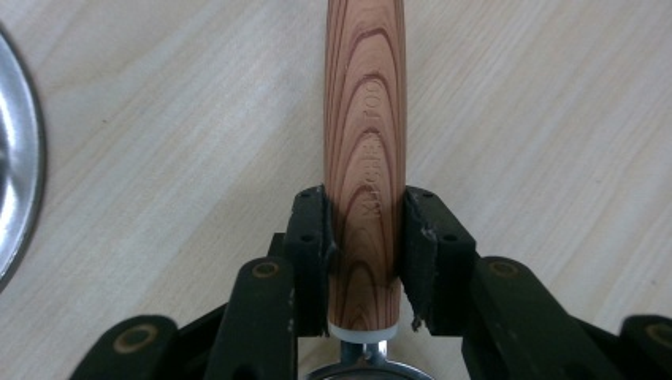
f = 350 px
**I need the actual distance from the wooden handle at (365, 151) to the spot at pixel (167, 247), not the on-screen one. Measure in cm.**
~8.1 centimetres

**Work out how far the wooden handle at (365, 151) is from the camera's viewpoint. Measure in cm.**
~7.8 centimetres

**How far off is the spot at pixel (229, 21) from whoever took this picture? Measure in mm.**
~121 millimetres

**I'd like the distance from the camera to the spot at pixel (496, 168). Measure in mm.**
~131 millimetres

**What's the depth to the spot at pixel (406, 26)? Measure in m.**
~0.128 metres

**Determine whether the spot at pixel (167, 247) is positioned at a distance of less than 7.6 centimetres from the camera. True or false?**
false

